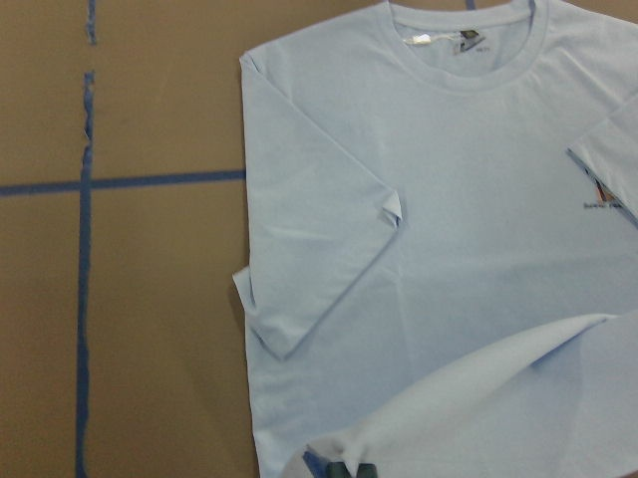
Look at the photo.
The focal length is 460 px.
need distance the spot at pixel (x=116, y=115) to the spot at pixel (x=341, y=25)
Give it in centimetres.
24.4 centimetres.
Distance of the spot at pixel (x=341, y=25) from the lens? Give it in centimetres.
48.3 centimetres.
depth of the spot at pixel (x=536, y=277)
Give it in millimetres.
428 millimetres.
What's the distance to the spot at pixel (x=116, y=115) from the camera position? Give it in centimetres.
44.2 centimetres.
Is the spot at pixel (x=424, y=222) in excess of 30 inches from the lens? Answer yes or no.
No.
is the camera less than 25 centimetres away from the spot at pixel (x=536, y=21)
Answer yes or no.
No.
